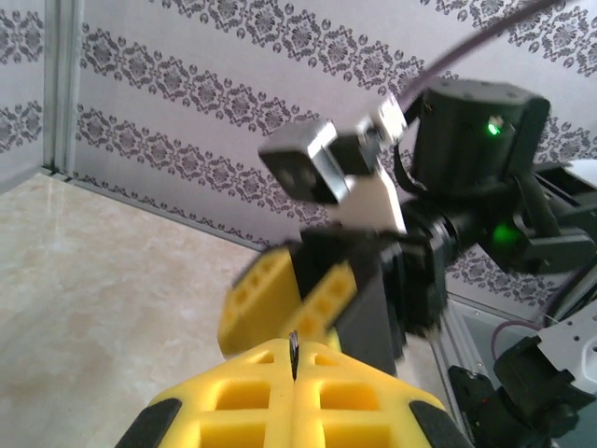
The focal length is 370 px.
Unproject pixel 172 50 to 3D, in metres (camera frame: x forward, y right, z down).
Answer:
(0.585, -0.193, -0.283)

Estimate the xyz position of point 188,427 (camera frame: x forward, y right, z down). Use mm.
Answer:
(57, -16, 31)

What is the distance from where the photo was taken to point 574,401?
38.8cm

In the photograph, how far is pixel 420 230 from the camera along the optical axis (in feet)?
0.723

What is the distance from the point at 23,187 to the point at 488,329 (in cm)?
84.9

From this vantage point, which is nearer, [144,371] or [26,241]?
[144,371]

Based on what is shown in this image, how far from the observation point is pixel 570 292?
2.370ft

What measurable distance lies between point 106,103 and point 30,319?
402 mm

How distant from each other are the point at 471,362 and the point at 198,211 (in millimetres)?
553

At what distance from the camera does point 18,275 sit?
432 millimetres

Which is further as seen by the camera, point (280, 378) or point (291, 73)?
point (291, 73)

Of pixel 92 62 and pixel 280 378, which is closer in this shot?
pixel 280 378

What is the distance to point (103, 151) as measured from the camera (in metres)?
0.680

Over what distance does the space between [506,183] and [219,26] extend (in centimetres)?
50.0

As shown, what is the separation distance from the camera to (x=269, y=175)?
671 mm

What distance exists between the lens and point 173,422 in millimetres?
58

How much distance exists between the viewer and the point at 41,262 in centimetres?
46.0

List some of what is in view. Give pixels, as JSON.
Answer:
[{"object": "keyring", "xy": [294, 341]}]
